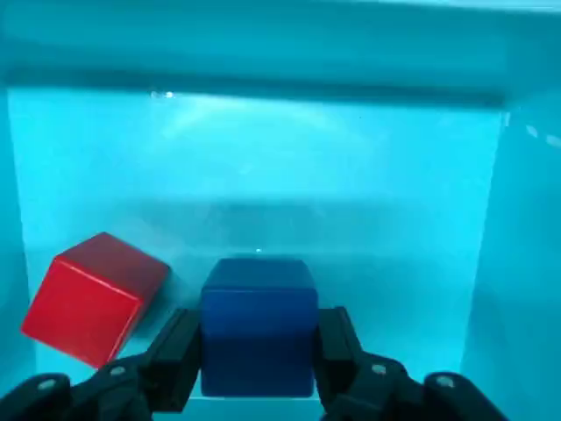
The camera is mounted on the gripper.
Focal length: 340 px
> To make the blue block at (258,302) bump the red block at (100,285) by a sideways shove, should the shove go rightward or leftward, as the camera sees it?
leftward
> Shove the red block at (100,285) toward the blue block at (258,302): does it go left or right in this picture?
right
